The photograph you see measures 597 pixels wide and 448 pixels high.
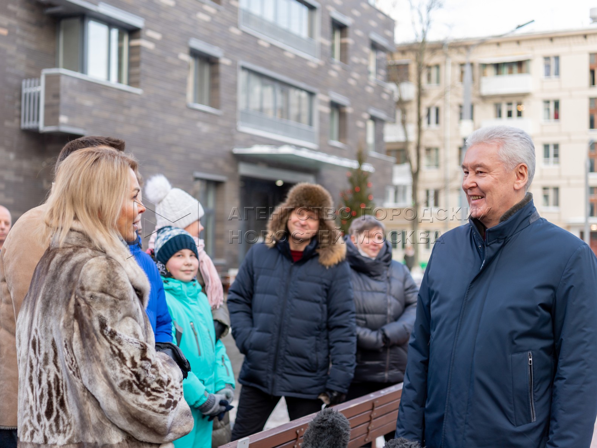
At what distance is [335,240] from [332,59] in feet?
64.5

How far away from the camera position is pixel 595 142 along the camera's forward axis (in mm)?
41557

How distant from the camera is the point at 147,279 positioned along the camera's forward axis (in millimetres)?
2320

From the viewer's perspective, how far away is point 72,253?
214cm

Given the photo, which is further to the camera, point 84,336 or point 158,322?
point 158,322

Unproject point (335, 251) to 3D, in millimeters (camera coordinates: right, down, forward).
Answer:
(266, 195, 4265)

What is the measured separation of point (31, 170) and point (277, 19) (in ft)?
33.9

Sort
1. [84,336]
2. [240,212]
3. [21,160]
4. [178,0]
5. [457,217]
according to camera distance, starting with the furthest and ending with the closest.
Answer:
[240,212] > [178,0] > [21,160] > [457,217] > [84,336]

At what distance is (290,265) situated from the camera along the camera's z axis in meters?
4.28

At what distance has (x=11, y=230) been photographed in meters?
2.77

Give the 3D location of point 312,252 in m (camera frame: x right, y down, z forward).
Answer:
(0.10, 0.21, 4.26)

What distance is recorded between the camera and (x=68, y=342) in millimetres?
2087

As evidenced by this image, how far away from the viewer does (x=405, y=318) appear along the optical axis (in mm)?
4661

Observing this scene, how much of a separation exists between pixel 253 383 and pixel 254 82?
52.9ft

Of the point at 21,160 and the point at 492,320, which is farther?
the point at 21,160

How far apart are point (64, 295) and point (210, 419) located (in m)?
1.63

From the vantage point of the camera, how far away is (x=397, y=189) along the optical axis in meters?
43.5

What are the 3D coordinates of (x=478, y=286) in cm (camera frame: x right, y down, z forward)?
(77, 27, 252)

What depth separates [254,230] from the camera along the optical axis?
2023cm

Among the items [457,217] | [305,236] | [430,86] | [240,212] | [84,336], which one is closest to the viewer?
[84,336]

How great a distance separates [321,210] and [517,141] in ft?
6.58

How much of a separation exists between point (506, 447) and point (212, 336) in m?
1.88
